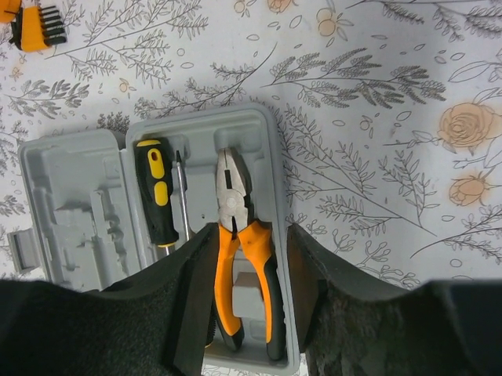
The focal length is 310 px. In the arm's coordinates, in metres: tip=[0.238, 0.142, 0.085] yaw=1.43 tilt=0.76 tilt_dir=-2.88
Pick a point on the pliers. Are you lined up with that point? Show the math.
Pliers: pixel (239, 229)
Where the gripper would land if it went straight down: (293, 197)
Error right in the image ≈ -0.032 m
Error up in the image ≈ -0.021 m
Image right, in the arm's axes = (cos(yaw), sin(yaw)) = (cos(1.43), sin(1.43)) = (0.140, 0.990)
Image up, in the arm's axes = (-sin(yaw), cos(yaw)) = (-0.990, 0.140)
Move = error right × image right + error up × image up = -0.032 × (0.140, 0.990) + (-0.021) × (-0.990, 0.140) = (0.016, -0.035) m
Target = tip + move = (0.238, 0.142) + (0.016, -0.035) = (0.254, 0.107) m
Distance to move = √(0.016² + (-0.035)²) = 0.038 m
Lined up (within 0.02 m)? 0.038 ≥ 0.02, so no
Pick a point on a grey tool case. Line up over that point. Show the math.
Grey tool case: pixel (88, 239)
Where the gripper would land if it went straight down: (293, 197)
Error right in the image ≈ -0.187 m
Error up in the image ≈ -0.050 m
Image right, in the arm's axes = (cos(yaw), sin(yaw)) = (cos(1.43), sin(1.43)) = (0.140, 0.990)
Image up, in the arm's axes = (-sin(yaw), cos(yaw)) = (-0.990, 0.140)
Move = error right × image right + error up × image up = -0.187 × (0.140, 0.990) + (-0.050) × (-0.990, 0.140) = (0.023, -0.192) m
Target = tip + move = (0.238, 0.142) + (0.023, -0.192) = (0.261, -0.050) m
Distance to move = √(0.023² + (-0.192)²) = 0.193 m
Lined up before moving (within 0.02 m)? 0.193 ≥ 0.02, so no
